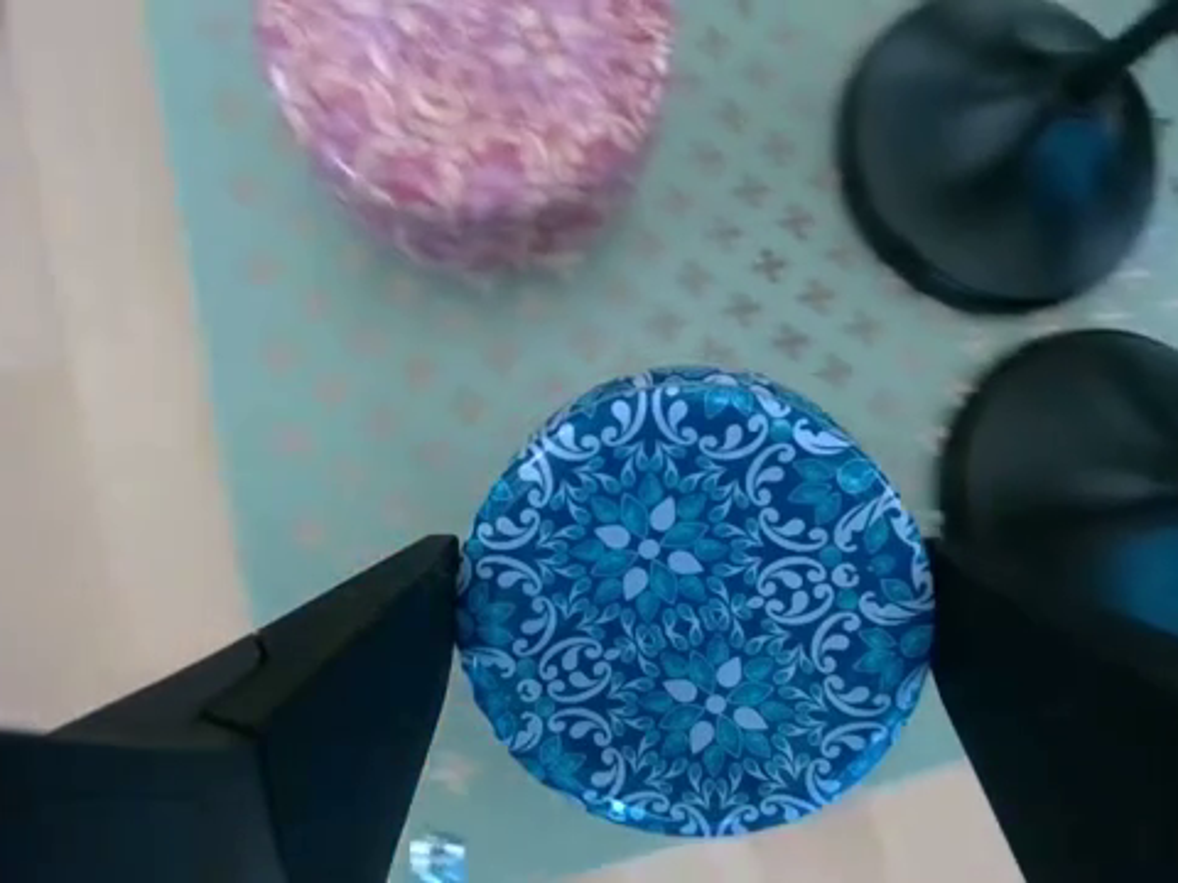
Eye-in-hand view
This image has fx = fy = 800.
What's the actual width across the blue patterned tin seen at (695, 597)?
~58mm

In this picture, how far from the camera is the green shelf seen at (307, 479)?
~141mm

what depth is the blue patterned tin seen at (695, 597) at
~97mm

